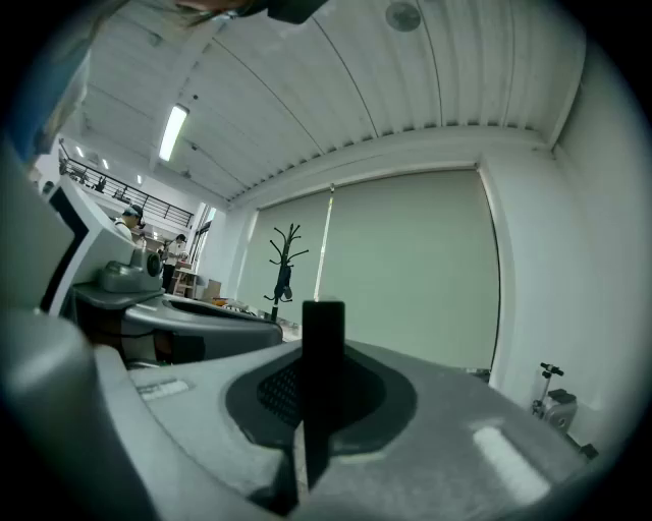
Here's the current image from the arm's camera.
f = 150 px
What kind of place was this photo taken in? It is a large indoor room with white walls and a high ribbed ceiling.
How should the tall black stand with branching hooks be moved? Grip its central pole and keep it upright.
Which one's nearer, the surface at column 331, row 251 or the pale drawn blind at pixel column 406, row 265? Answer in a sentence. Looking at the surface at column 331, row 251 and the pale drawn blind at pixel column 406, row 265, the camera sits closer to the pale drawn blind at pixel column 406, row 265.
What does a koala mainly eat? A koala mainly eats eucalyptus leaves.
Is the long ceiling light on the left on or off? It is on.
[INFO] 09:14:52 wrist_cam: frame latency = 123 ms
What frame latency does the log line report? The log line reports a frame latency of 123 ms.
